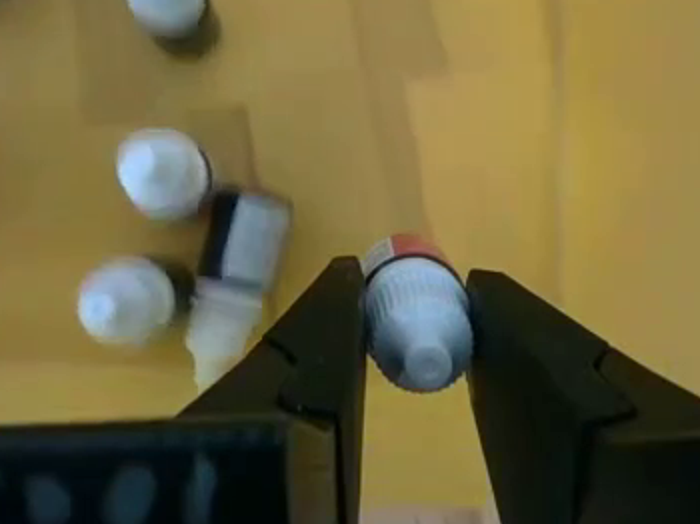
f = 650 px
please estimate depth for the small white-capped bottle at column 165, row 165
About 132 millimetres.

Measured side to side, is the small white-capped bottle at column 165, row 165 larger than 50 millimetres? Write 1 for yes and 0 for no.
0

